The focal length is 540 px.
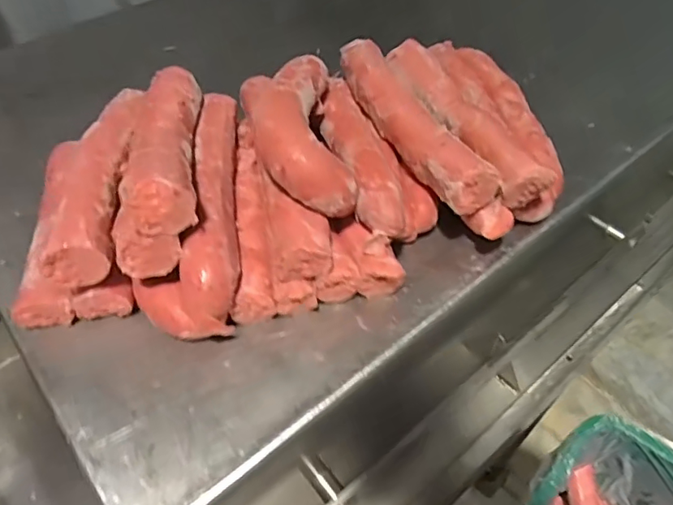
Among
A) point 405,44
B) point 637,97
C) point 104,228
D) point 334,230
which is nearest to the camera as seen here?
point 104,228

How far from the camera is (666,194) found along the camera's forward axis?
0.728 metres

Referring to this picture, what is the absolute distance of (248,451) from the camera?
33.4 cm

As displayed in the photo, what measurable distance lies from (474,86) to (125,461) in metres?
0.416

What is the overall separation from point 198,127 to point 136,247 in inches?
5.17

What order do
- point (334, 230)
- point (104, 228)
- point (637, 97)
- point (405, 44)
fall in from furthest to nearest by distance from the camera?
1. point (637, 97)
2. point (405, 44)
3. point (334, 230)
4. point (104, 228)

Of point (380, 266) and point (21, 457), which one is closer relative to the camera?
point (380, 266)

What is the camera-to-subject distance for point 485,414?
0.530 m

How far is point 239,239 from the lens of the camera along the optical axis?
0.394 meters

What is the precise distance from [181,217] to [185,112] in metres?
0.114

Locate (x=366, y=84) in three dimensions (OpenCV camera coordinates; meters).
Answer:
(0.026, -0.141, 0.451)

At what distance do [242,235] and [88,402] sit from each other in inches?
5.87

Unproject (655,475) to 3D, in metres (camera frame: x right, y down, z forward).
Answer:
(0.399, 0.279, 0.652)

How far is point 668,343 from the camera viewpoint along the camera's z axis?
1523mm

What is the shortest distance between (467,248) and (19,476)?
0.378 m

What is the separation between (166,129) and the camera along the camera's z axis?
386 millimetres

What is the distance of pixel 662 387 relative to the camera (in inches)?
58.17

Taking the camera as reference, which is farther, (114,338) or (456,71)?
(456,71)

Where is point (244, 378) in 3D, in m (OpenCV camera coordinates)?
(-0.062, 0.085, 0.366)

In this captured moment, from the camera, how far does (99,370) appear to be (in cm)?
37.6

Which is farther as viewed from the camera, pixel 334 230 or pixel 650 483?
pixel 650 483

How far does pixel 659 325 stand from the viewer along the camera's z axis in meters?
1.564

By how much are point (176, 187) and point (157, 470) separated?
6.67 inches
